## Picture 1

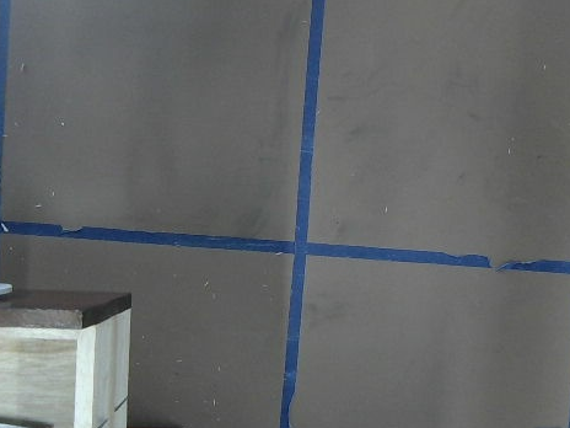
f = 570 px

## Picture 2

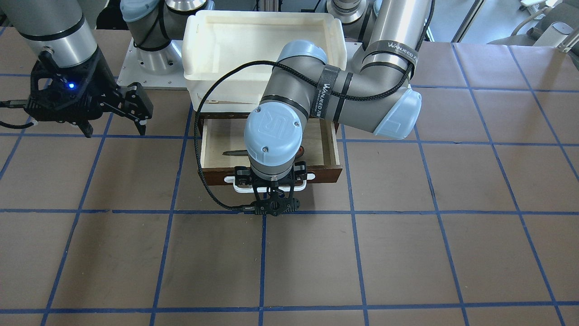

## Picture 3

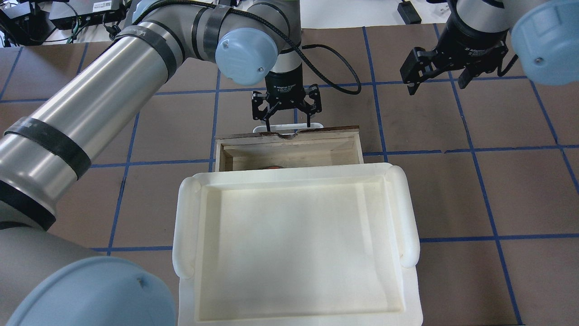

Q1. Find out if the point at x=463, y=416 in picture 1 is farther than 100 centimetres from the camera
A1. No

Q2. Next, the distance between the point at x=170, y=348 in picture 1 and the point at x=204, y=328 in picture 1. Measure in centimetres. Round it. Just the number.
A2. 3

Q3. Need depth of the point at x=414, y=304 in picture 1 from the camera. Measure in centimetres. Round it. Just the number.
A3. 46

